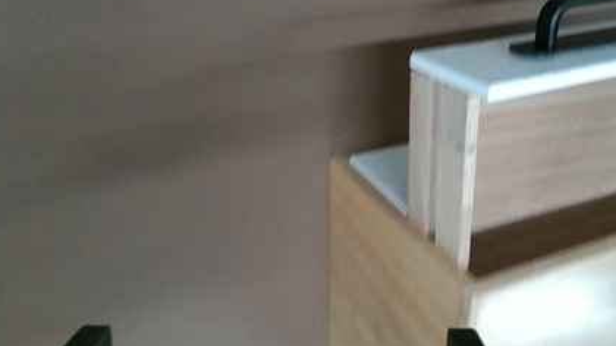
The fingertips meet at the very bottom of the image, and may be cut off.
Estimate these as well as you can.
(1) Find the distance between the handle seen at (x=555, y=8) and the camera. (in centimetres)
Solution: 37.2
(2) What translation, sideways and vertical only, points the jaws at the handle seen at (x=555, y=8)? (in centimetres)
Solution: right by 16.7, up by 12.0
